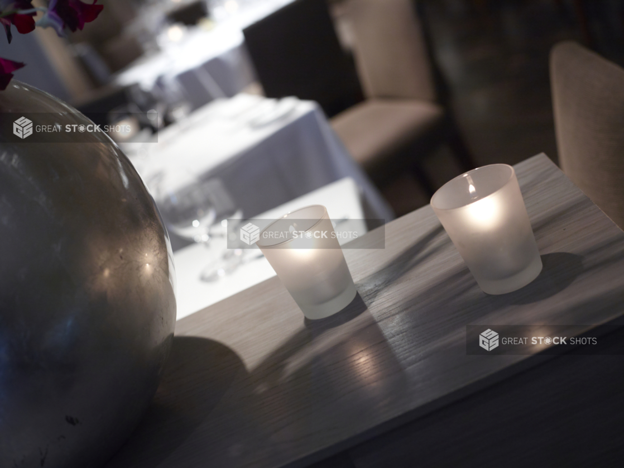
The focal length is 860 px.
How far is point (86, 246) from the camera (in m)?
1.115
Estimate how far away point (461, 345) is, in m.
1.129
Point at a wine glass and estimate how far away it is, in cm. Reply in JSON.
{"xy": [199, 214], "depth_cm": 164.3}
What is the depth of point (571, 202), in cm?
122.5
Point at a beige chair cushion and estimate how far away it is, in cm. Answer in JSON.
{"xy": [384, 127], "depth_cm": 285.8}
